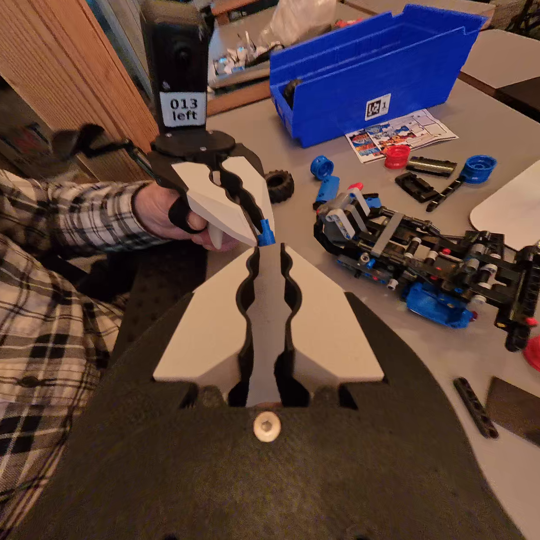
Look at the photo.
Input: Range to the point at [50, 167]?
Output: 232.6 centimetres.
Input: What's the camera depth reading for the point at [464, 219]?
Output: 26.5 centimetres.
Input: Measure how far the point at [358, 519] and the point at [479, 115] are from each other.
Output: 54.4 centimetres.
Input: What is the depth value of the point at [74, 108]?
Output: 50.7 centimetres.
